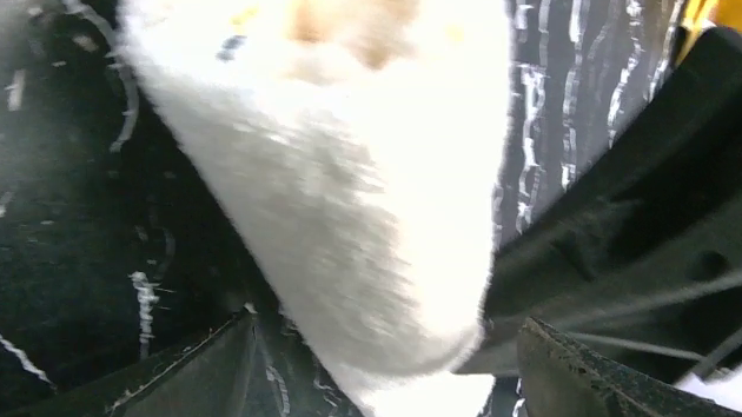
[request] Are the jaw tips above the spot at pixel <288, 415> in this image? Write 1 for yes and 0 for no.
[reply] 1
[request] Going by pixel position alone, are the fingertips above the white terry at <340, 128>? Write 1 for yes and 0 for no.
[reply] 0
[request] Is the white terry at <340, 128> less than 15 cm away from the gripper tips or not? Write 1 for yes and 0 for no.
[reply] 1
